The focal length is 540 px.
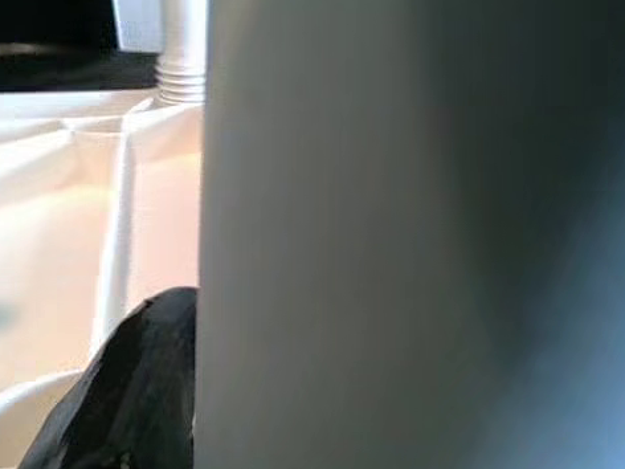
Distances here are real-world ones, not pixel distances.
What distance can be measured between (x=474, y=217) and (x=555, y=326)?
13 mm

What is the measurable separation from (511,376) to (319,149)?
2.8 cm

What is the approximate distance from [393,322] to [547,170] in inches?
0.74

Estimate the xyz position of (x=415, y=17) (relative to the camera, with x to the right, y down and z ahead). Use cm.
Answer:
(0.8, -1.8, 4.5)

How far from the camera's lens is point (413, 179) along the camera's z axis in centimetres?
4.8

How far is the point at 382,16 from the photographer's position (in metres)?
0.05

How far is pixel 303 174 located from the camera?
51 millimetres

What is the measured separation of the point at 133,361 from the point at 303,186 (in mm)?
34

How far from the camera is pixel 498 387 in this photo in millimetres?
52

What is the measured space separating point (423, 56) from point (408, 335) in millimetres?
25

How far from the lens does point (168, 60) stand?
12.53 inches

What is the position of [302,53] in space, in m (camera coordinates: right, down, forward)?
(-0.001, -0.015, 0.046)

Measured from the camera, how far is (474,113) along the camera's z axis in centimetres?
4.5

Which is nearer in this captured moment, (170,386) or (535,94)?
(535,94)

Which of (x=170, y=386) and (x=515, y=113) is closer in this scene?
(x=515, y=113)

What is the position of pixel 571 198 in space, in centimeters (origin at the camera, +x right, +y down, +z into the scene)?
(2.1, -0.3, 4.6)

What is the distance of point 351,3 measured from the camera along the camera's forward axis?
4.6cm

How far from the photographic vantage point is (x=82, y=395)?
62mm

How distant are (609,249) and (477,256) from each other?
0.01m

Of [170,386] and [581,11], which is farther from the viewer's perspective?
[170,386]

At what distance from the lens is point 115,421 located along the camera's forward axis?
5.9 cm
